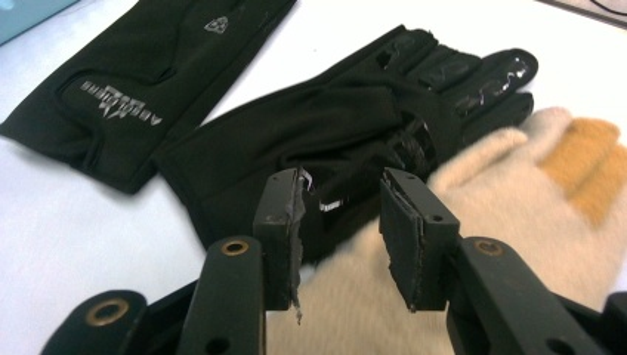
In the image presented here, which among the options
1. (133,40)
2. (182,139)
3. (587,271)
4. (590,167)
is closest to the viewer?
(587,271)

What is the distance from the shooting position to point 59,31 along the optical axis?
225 millimetres

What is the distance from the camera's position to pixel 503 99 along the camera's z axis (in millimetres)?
182

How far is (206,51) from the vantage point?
0.199 metres

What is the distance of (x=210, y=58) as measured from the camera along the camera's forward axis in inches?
7.79

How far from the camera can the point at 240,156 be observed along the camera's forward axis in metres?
0.168

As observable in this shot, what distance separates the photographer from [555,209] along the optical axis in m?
0.123

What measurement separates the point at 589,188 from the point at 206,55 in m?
0.210

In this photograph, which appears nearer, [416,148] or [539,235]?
[539,235]

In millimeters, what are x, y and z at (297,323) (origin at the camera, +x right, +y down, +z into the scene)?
(-4, 46, 101)

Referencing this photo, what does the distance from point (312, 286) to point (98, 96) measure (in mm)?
158

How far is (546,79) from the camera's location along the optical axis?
202mm

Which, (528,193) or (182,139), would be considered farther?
(182,139)

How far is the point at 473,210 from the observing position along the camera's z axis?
11.7 cm

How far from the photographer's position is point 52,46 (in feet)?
0.718

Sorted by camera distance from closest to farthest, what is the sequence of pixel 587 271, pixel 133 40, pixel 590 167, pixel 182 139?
pixel 587 271 < pixel 590 167 < pixel 182 139 < pixel 133 40

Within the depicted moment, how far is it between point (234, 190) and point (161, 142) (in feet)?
0.168

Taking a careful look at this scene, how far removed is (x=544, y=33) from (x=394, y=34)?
10.8 cm

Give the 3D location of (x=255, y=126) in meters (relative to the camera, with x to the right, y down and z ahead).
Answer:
(-0.031, -0.029, 0.177)

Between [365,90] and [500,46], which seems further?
[500,46]

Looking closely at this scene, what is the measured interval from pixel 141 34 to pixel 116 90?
0.048 m

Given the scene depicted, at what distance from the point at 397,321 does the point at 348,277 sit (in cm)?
2.1

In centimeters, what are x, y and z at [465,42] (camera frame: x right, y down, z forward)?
(10.5, -9.4, 21.9)
